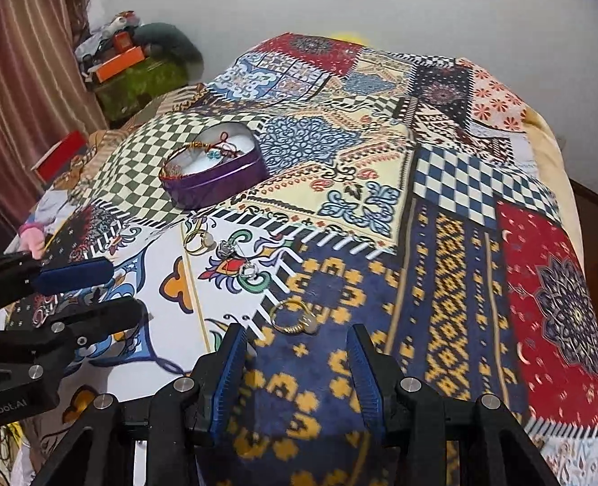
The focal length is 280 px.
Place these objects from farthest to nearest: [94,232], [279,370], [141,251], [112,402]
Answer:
[94,232], [141,251], [279,370], [112,402]

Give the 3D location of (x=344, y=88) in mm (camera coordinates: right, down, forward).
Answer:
(96, -326, 518)

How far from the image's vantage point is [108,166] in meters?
0.32

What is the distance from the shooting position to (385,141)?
0.23 meters

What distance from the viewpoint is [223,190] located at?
8.92 inches

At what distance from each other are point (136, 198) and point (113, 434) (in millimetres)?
276

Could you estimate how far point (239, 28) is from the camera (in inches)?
46.28

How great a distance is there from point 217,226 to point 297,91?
16.99 inches

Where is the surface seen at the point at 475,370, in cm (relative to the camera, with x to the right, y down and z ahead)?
(9.4, 6.5, 11.4)

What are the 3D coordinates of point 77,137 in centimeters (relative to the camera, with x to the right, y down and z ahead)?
(-99.4, -50.5, 89.3)

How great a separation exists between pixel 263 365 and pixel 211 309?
4.5 cm

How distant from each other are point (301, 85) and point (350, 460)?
1.932 feet

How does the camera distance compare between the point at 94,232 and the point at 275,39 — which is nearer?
the point at 94,232

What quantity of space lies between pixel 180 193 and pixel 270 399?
0.622 feet

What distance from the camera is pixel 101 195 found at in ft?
0.85

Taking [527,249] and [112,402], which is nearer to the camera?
[112,402]

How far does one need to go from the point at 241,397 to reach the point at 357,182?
16.4cm

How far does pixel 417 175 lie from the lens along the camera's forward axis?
0.719ft

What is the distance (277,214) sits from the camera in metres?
0.18

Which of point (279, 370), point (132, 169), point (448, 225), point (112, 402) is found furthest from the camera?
point (132, 169)

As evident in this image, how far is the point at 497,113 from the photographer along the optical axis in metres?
0.42

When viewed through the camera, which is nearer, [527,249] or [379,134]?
[527,249]

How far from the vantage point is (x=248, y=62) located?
1.680ft
